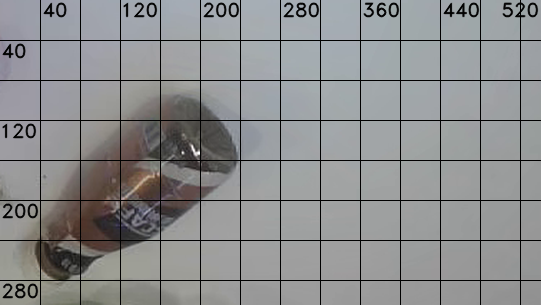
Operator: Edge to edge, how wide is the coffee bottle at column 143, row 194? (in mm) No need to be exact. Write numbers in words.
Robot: sixty-two millimetres
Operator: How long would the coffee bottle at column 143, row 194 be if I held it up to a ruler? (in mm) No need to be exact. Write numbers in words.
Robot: one hundred fifty-six millimetres
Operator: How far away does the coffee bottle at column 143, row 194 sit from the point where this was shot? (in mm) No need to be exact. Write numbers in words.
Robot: four hundred fourteen millimetres
